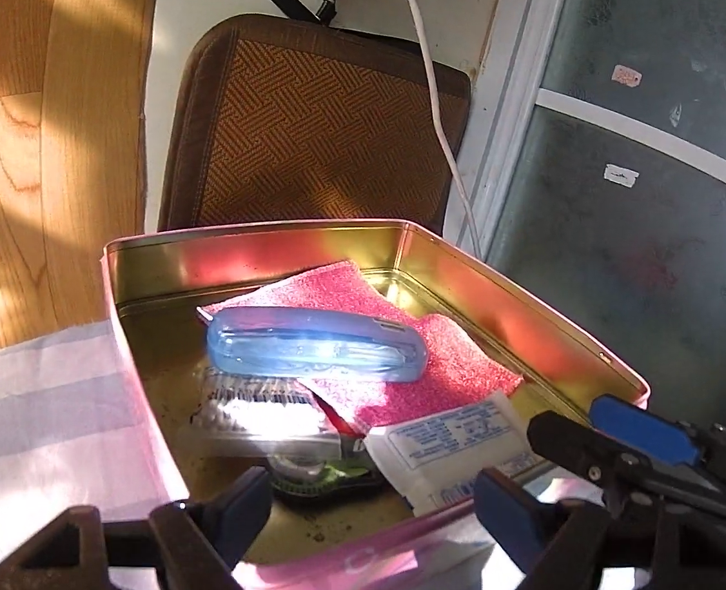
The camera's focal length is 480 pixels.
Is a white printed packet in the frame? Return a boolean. True
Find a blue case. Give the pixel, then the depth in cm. (314, 343), 29.5 centimeters
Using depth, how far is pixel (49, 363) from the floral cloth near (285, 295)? Not visible
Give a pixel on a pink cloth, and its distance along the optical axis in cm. (433, 369), 34.6 centimeters
